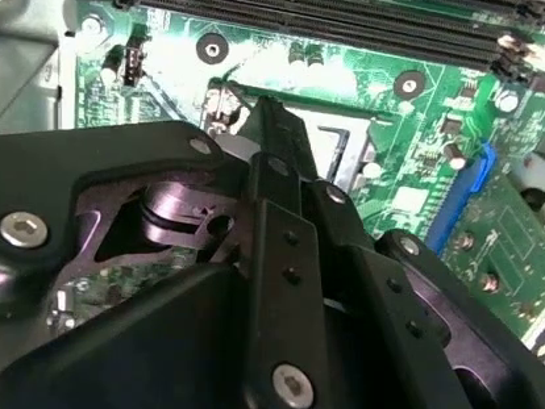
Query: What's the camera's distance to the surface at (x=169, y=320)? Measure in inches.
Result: 3.0 inches
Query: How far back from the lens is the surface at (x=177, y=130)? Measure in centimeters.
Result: 11.5 centimeters
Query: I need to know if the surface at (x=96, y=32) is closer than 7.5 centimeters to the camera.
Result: nope
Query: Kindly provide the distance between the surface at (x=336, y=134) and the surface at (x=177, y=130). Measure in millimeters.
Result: 102 millimeters
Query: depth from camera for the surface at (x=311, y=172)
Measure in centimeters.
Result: 13.8 centimeters
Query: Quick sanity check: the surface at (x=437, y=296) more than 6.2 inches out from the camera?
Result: nope
